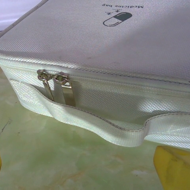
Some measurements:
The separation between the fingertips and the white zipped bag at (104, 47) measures 9.0cm.
